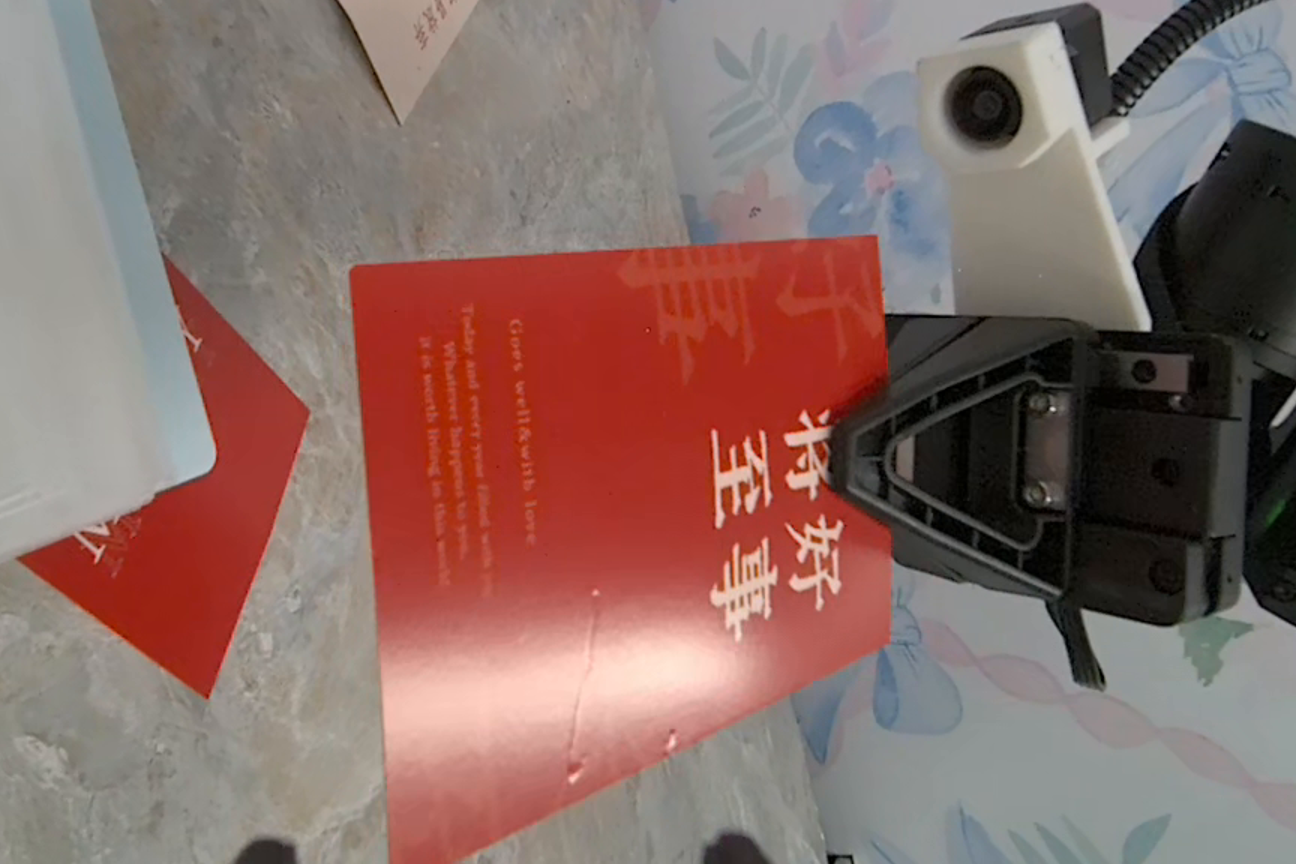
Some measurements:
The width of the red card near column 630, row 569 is 9.4 cm.
